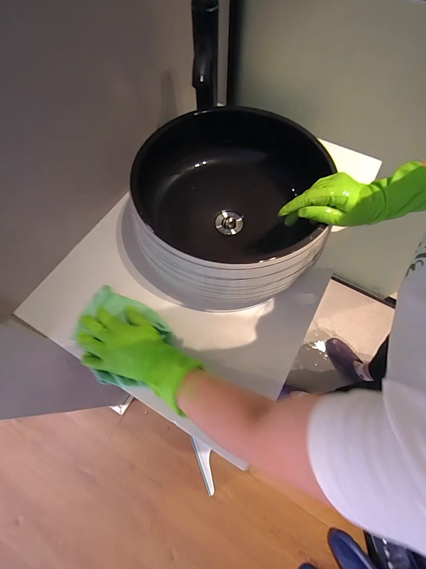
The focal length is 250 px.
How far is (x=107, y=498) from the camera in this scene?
2.832ft

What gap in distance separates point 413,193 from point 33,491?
136.0 cm

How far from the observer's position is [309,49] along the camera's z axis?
0.845m

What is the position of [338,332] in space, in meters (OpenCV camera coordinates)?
(0.583, 0.225, 1.144)

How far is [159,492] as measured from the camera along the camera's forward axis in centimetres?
87.8

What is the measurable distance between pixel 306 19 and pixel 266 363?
3.450 feet

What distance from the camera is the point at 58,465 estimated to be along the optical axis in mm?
913

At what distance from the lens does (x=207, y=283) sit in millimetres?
389

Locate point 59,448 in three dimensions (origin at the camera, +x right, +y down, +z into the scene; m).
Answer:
(-0.586, 0.625, 0.937)

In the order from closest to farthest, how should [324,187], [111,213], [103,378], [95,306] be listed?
[324,187], [103,378], [95,306], [111,213]

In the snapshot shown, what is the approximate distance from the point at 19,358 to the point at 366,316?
1.322 meters

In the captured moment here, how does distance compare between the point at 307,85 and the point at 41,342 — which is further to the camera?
the point at 307,85

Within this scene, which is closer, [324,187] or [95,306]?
[324,187]

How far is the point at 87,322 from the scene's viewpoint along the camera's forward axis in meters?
0.445

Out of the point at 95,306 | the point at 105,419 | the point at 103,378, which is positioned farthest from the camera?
the point at 105,419

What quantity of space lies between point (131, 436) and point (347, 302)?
44.40 inches

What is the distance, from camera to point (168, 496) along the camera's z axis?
87.4 cm

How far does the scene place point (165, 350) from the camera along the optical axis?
387 millimetres

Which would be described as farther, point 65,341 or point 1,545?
point 1,545

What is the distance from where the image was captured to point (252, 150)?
20.42 inches

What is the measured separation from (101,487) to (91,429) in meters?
0.219

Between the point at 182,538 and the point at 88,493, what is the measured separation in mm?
357

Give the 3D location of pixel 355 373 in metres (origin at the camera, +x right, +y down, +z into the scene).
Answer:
(0.577, 0.360, 0.998)
